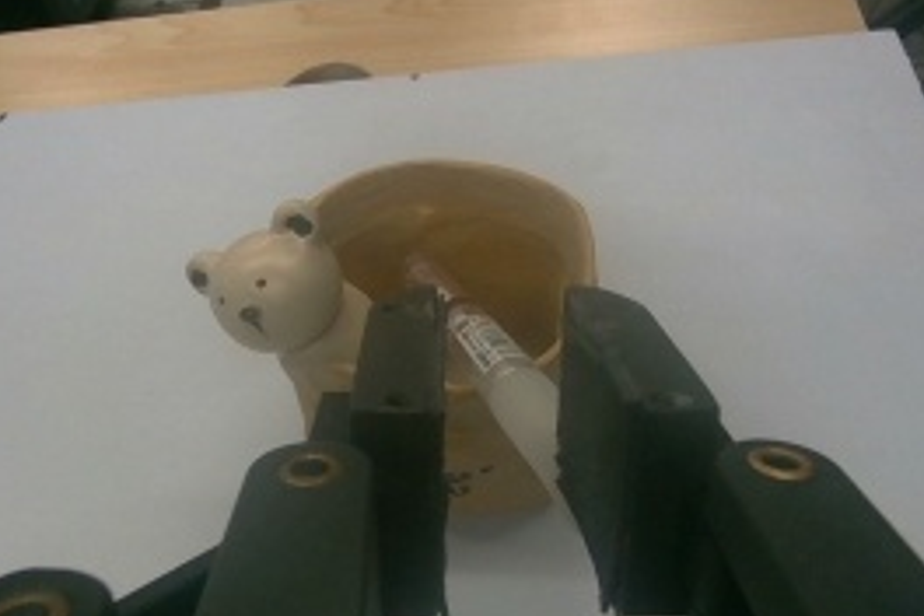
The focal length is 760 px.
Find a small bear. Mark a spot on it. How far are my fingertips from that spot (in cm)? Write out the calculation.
Where the fingertips would meet: at (506, 415), depth ≈ 11.2 cm
Small bear: at (292, 309), depth ≈ 15.2 cm
Ahead = object depth - fingertip depth = 15.2 - 11.2 = 4.0 cm
Right of the fingertips ≈ -3.9 cm
Down from the fingertips ≈ -1.8 cm
Distance = sqrt(ahead^2 + right^2 + down^2) = sqrt(4.0^2 + (-3.9)^2 + (-1.8)^2) = 5.9 cm
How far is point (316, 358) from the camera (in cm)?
16.4
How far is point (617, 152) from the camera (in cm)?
29.4
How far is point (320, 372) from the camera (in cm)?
16.7
